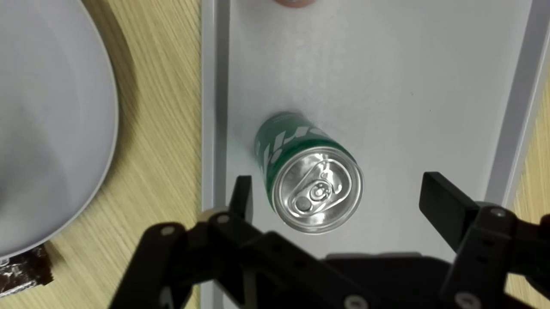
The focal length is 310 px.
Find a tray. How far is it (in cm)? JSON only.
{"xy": [411, 75], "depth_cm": 28.1}
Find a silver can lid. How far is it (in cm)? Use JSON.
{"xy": [318, 187], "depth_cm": 17.4}
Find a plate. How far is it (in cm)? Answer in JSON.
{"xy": [58, 87], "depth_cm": 23.7}
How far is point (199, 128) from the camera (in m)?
0.267
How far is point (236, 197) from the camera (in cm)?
13.3
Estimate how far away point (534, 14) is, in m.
0.277
